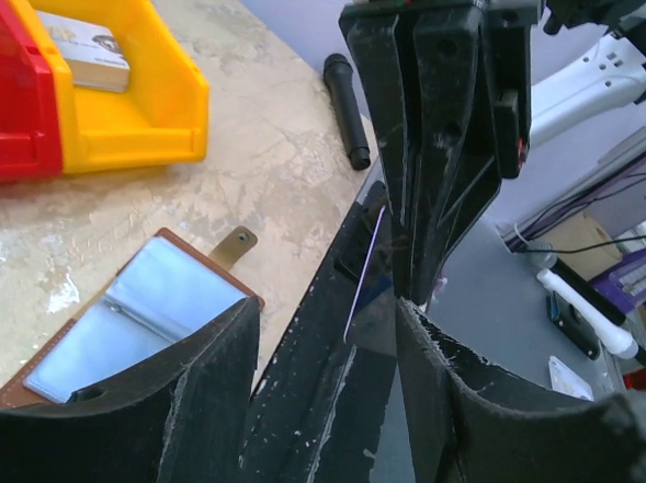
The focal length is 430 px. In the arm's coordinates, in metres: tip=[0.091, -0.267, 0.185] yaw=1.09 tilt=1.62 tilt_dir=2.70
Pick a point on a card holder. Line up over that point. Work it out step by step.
Card holder: pixel (99, 313)
Where the gripper would land: (152, 452)
Error right in the image ≈ -0.059 m
Error up in the image ≈ 0.066 m
Image right, in the arm's axes = (cos(yaw), sin(yaw)) = (cos(1.09), sin(1.09)) = (0.462, 0.887)
Image up, in the arm's axes = (-sin(yaw), cos(yaw)) = (-0.887, 0.462)
Move = error right · image right + error up · image up = -0.059 · (0.462, 0.887) + 0.066 · (-0.887, 0.462) = (-0.086, -0.022) m
New position = tip + move = (0.091, -0.267) + (-0.086, -0.022) = (0.005, -0.289) m
Length of the move = √((-0.086)² + (-0.022)²) = 0.089 m
Lined up before moving (within 0.02 m)? 0.089 ≥ 0.02, so no
